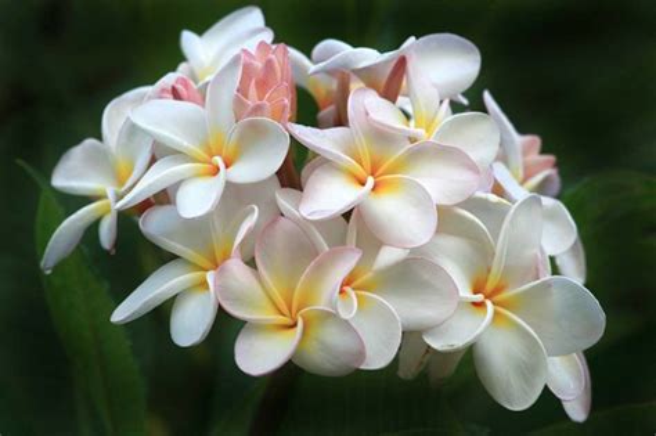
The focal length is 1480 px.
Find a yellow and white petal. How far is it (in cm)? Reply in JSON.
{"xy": [558, 313], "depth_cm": 54.3}
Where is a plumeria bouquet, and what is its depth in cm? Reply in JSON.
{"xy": [341, 215], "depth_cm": 54.5}
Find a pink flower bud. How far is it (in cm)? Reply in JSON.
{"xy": [266, 85], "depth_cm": 56.7}
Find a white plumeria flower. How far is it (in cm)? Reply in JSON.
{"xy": [508, 303], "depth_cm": 54.9}
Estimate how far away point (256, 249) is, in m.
0.533
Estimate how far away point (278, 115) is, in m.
0.557
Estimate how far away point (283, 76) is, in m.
0.574
